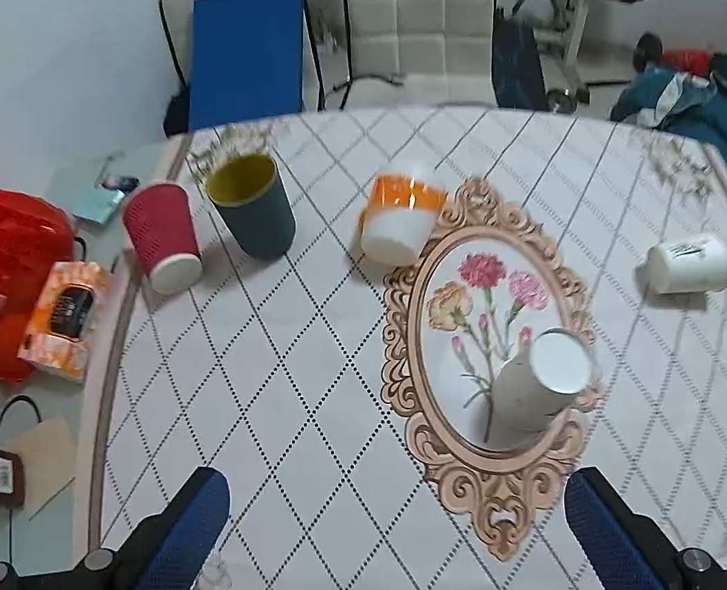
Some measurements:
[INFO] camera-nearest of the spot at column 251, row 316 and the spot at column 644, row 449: spot at column 644, row 449
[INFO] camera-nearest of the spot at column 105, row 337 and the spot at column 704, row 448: spot at column 704, row 448
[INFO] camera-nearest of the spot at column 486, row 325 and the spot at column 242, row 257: spot at column 486, row 325
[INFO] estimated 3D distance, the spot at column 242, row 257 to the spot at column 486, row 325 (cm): 27.9
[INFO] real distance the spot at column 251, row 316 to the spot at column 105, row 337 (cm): 19.5
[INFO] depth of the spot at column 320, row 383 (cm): 39.0
